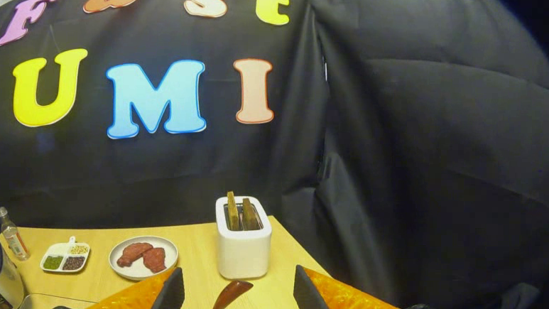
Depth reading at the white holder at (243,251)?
17.7 inches

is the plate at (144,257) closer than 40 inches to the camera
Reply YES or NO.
YES

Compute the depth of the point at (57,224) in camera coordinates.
21.0 inches

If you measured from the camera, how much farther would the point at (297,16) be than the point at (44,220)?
21.2 inches

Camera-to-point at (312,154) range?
41.0 inches

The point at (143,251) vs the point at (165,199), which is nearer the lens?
the point at (143,251)

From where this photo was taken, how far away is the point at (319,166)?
41.8 inches

